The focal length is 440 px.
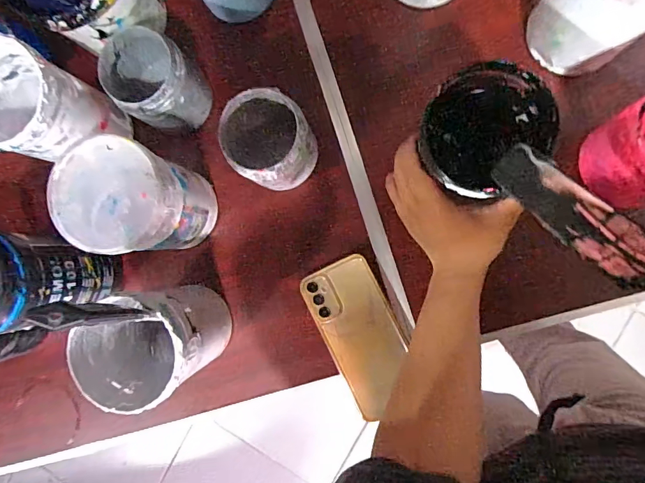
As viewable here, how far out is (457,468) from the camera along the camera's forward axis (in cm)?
30.7

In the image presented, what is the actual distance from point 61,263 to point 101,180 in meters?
0.107

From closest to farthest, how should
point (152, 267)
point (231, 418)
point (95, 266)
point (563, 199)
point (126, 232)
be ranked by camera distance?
point (563, 199), point (126, 232), point (95, 266), point (152, 267), point (231, 418)

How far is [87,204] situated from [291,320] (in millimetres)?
241

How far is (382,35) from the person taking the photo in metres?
0.471

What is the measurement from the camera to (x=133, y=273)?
0.512 m

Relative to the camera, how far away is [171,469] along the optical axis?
48.62 inches

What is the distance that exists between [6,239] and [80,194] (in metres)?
0.072

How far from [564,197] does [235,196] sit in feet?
1.063

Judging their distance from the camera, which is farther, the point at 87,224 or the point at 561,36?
the point at 561,36

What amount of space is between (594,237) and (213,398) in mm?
393

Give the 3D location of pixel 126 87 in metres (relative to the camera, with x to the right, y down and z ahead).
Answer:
(-0.205, -0.160, 0.445)

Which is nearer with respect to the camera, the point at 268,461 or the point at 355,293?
the point at 355,293

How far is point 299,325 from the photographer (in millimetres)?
491

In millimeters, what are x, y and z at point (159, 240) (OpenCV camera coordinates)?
(-147, -1, 386)

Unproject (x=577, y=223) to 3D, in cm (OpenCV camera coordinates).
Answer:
(16.9, -1.2, 29.9)

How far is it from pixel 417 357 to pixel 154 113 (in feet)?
1.091

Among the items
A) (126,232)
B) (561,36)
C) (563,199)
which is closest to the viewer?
(563,199)

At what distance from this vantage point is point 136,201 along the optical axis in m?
0.343

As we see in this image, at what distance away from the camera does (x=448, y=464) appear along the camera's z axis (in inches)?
12.13

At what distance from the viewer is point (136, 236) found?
337 mm

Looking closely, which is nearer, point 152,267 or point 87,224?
point 87,224

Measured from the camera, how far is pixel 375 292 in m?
0.459
